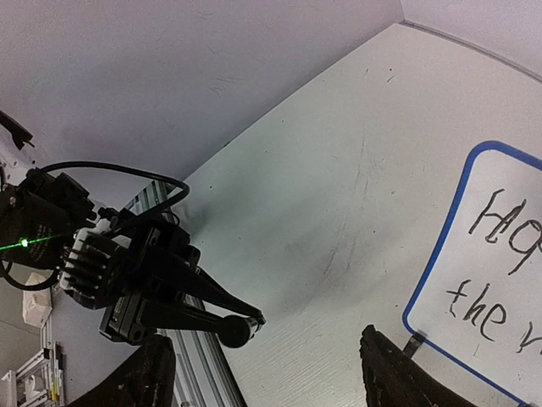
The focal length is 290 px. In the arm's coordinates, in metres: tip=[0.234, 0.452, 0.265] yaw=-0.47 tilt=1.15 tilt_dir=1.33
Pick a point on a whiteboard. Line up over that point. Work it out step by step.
Whiteboard: at (475, 304)
Where the gripper would land: (369, 369)
Gap right in the image ≈ 0.113 m
Gap up in the image ≈ 0.032 m
Image right, in the arm's axes = (cos(yaw), sin(yaw)) = (cos(-0.47), sin(-0.47)) = (0.892, -0.453)
Image up, in the arm's axes = (-sin(yaw), cos(yaw)) = (0.453, 0.892)
Move = gap right × image right + gap up × image up = 0.113 × (0.892, -0.453) + 0.032 × (0.453, 0.892) = (0.115, -0.023) m
Goal = tip + move = (0.234, 0.452) + (0.115, -0.023) = (0.349, 0.429) m
Distance to move = √(0.115² + (-0.023)²) = 0.117 m
Lined up to begin with (within 0.02 m)? 0.117 ≥ 0.02, so no
